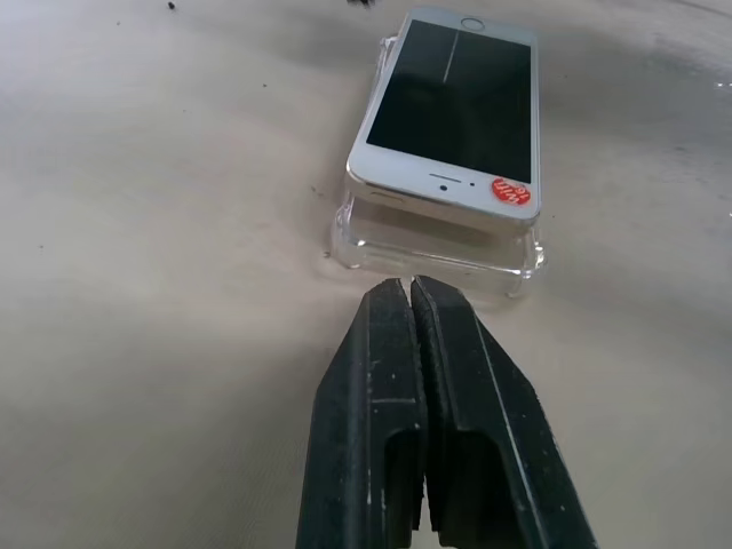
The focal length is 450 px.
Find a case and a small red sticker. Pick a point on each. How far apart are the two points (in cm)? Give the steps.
Case: at (378, 237), depth ≈ 11.8 cm
Small red sticker: at (511, 193), depth ≈ 11.8 cm
Gap in the image plane ≈ 3.7 cm
Depth gap = 11.8 - 11.8 = 0.0 cm
Straight-line distance = √(gap in the image plane² + depth gap²) = √(3.7² + 0.0²) = 3.7 cm
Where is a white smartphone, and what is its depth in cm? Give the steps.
Position in the image: (446, 149)
Opposite edges: (372, 96), (537, 137)
Apparent size = √((537 - 372)² + (137 - 96)²) = 170 px
Real size ≈ 5.2 cm
Distance from the camera = focal length · real size / apparent size = 450 · 5.2 / 170 = 13.8 cm
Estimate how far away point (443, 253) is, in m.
0.12
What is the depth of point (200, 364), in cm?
9.7
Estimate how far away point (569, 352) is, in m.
0.11
